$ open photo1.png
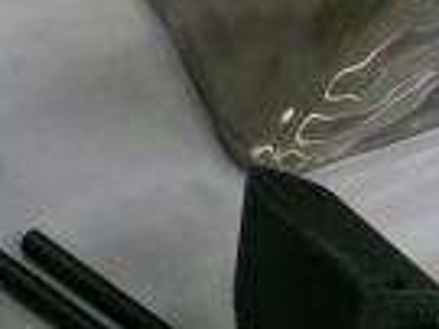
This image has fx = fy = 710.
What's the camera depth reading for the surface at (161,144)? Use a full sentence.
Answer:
In camera coordinates, the surface at (161,144) has a depth of 13.3cm.
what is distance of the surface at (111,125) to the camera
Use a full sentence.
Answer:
The scene depth at the surface at (111,125) is 13.3cm.
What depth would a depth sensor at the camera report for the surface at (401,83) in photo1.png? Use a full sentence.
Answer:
The distance between the lens and the surface at (401,83) in photo1.png is 11.6cm.
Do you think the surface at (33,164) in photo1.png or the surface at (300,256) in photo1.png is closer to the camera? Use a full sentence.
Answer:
Between the surface at (33,164) in photo1.png and the surface at (300,256) in photo1.png, the one that comes first in depth is the surface at (300,256) in photo1.png.
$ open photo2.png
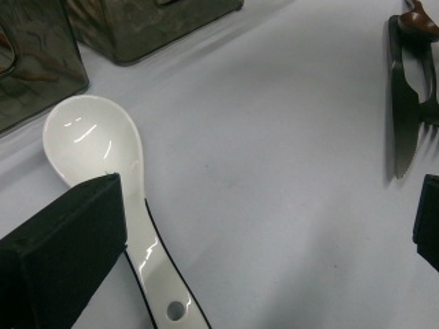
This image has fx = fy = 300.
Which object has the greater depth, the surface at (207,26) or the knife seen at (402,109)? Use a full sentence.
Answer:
Between the surface at (207,26) and the knife seen at (402,109), the one lying at greater depth is the surface at (207,26).
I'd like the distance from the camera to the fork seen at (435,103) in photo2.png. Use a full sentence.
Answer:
The estimated depth of the fork seen at (435,103) in photo2.png from the camera is 20.3cm.
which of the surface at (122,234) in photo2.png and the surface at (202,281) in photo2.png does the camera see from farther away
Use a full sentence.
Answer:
Of the surface at (122,234) in photo2.png and the surface at (202,281) in photo2.png, the more distant from the viewpoint is the surface at (202,281) in photo2.png.
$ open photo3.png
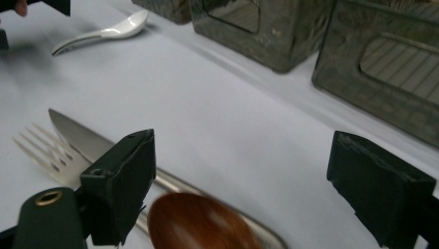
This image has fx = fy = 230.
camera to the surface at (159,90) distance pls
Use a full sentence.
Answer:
The surface at (159,90) appears at a camera distance of 22.5cm.
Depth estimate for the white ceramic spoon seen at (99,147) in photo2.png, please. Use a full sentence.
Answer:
Along the camera's viewing axis, the white ceramic spoon seen at (99,147) in photo2.png is 15.2cm out.
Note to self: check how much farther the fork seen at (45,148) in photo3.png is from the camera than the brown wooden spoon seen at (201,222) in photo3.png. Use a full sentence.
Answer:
The fork seen at (45,148) in photo3.png is farther from the camera than the brown wooden spoon seen at (201,222) in photo3.png by 6.9cm.
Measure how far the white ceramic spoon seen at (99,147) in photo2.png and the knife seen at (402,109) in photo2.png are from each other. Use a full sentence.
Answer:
The estimated distance from the knife seen at (402,109) in photo2.png to the white ceramic spoon seen at (99,147) in photo2.png is 19.2cm.
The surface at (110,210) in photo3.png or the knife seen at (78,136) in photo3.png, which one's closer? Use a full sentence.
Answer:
Depth-wise, of the knife seen at (78,136) in photo3.png and the surface at (110,210) in photo3.png, the nearer is the surface at (110,210) in photo3.png.
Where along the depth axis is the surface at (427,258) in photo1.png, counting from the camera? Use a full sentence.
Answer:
Relative to the camera, the surface at (427,258) in photo1.png sits at a depth of 13.5cm.
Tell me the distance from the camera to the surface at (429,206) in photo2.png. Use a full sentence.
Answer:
The surface at (429,206) in photo2.png is at a depth of 7.1cm.
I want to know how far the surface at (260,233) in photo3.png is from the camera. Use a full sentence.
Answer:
Measured from the camera, the surface at (260,233) in photo3.png is 12.8cm away.
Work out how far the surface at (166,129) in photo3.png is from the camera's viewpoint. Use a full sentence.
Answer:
Relative to the camera, the surface at (166,129) in photo3.png sits at a depth of 19.1cm.
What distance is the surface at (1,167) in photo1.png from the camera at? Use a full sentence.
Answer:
The surface at (1,167) in photo1.png lies at roughly 12.4cm from the camera.
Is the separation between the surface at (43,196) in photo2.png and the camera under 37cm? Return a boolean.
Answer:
true
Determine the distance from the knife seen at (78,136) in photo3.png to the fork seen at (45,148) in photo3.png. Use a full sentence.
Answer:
distance from the knife seen at (78,136) in photo3.png to the fork seen at (45,148) in photo3.png is roughly 3.1cm
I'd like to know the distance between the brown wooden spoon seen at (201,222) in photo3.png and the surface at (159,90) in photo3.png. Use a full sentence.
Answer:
The actual distance between the brown wooden spoon seen at (201,222) in photo3.png and the surface at (159,90) in photo3.png is close to 14.5cm.
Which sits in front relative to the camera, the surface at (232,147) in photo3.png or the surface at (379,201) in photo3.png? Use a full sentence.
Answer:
Looking at the surface at (232,147) in photo3.png and the surface at (379,201) in photo3.png, the camera sits closer to the surface at (379,201) in photo3.png.
